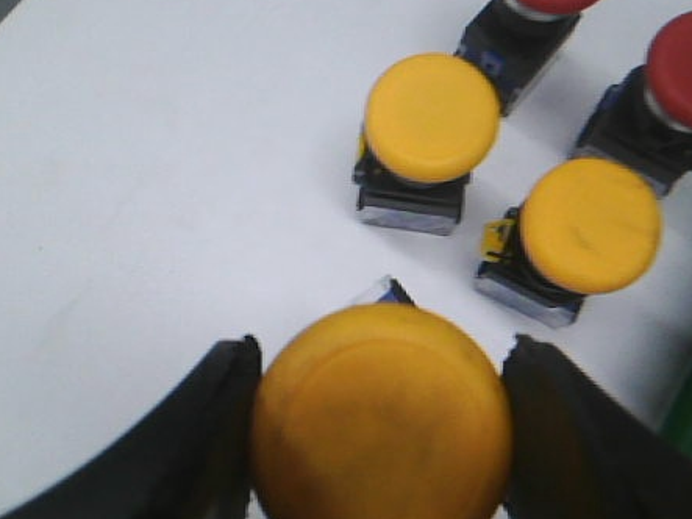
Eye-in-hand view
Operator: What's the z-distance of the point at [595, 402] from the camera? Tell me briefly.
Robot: The camera is 3.9 inches from the point at [595, 402].
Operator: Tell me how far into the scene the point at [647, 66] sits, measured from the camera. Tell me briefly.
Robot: It's about 8.6 inches away.
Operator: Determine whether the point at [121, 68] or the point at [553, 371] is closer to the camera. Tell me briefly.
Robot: The point at [553, 371] sits closer.
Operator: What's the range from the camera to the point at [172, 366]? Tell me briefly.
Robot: I'd estimate 10.7 inches.
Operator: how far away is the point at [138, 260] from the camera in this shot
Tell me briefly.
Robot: Estimated at 11.0 inches.
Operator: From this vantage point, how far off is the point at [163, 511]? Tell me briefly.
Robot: Somewhere near 3.0 inches.
